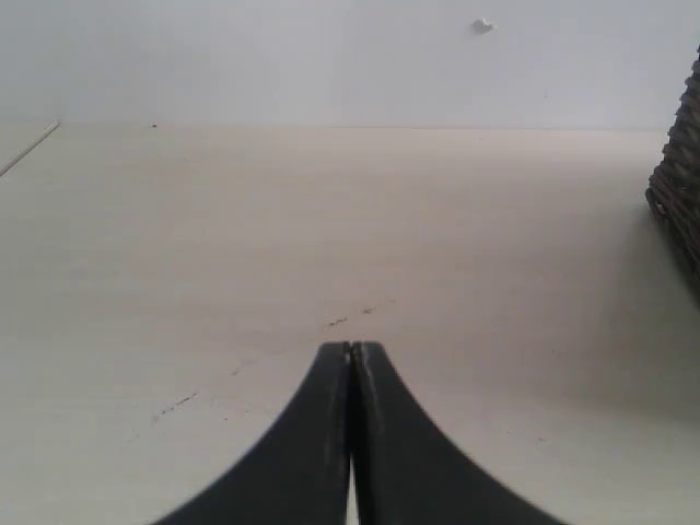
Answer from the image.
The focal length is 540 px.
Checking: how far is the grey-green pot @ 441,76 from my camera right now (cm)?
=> Grey-green pot not found
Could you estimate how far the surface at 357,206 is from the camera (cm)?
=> 52.1 centimeters
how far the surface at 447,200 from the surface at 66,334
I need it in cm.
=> 34.8 centimeters
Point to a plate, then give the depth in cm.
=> Not visible
